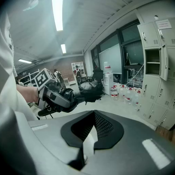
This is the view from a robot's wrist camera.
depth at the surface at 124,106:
4.0 feet
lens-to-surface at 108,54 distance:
6.9 feet
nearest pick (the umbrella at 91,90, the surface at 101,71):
the umbrella at 91,90
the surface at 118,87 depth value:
4.8 feet
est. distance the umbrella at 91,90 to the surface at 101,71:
5.8 feet
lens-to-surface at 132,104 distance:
3.5 feet
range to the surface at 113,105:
4.5 feet
